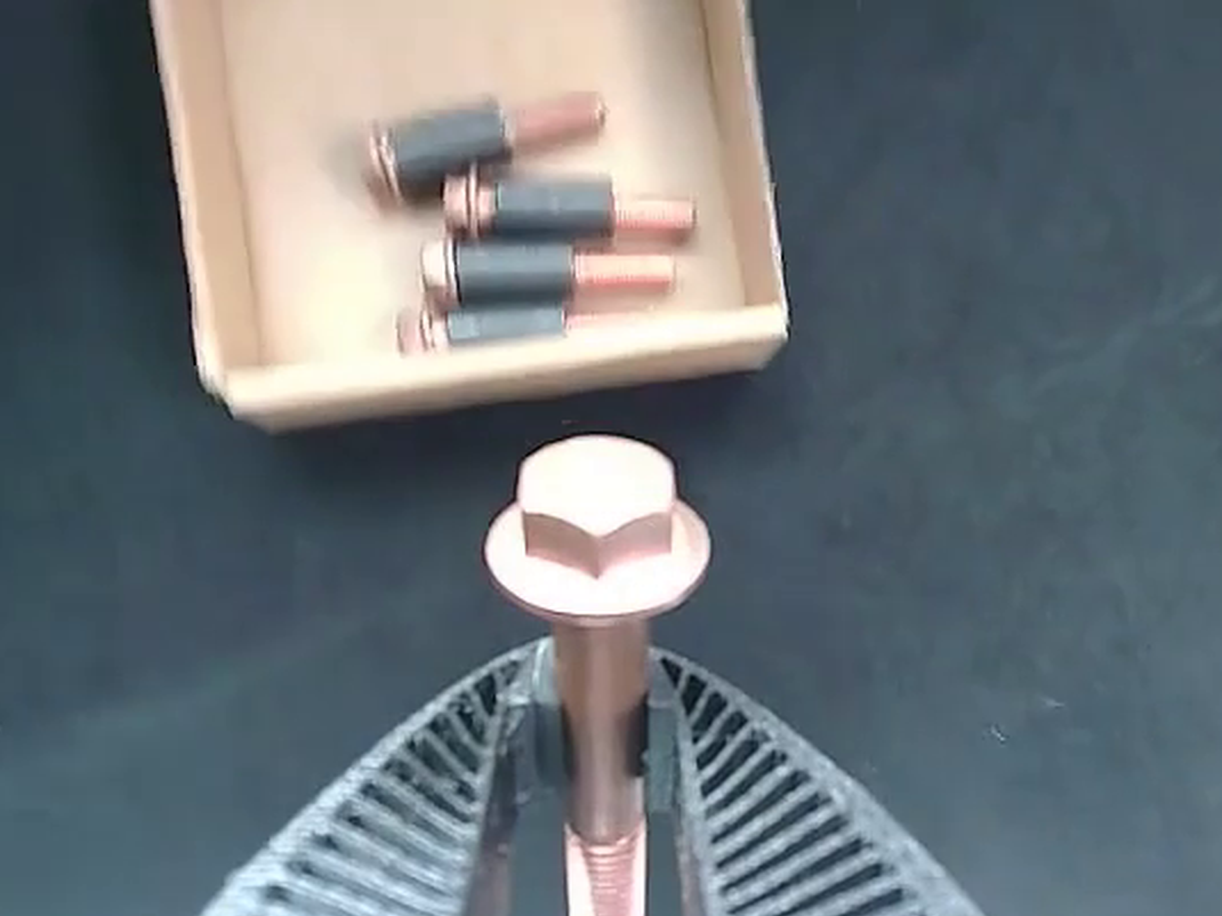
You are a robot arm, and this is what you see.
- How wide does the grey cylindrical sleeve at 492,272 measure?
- approximately 0.016 meters
